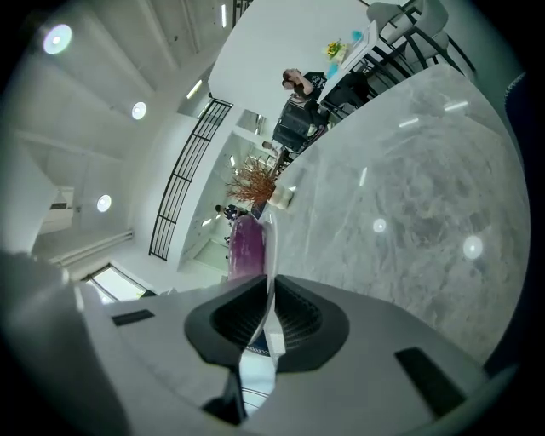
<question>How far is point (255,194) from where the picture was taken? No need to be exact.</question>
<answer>Approx. 0.5 metres.</answer>
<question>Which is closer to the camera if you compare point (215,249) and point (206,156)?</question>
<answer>Point (206,156).</answer>
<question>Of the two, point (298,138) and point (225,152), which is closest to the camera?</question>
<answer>Point (298,138).</answer>
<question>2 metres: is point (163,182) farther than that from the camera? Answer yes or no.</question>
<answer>Yes.</answer>
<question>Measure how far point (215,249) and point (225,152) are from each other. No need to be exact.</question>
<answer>Approx. 5.6 metres.</answer>
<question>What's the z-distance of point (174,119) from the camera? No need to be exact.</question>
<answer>Approx. 3.6 metres.</answer>
